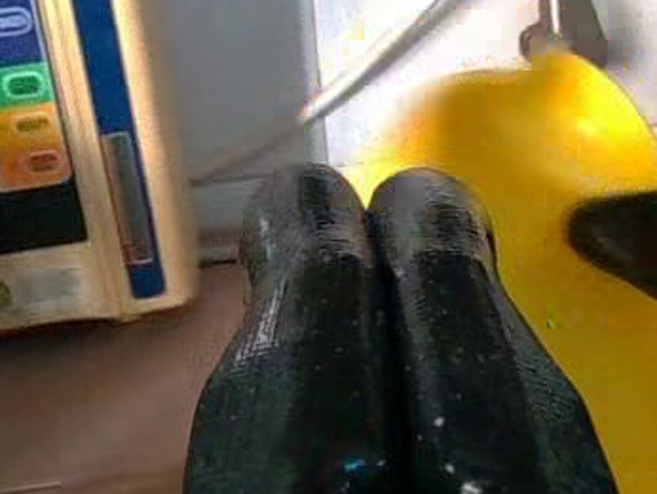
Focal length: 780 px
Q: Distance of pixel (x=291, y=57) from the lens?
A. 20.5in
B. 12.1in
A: A. 20.5in
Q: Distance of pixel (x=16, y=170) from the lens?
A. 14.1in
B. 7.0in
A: A. 14.1in
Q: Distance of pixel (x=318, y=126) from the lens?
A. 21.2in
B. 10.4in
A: A. 21.2in
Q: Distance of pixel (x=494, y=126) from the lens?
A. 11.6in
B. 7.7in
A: B. 7.7in
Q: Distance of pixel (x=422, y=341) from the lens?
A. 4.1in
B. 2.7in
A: B. 2.7in
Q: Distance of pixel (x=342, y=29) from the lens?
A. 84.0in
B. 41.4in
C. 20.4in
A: C. 20.4in
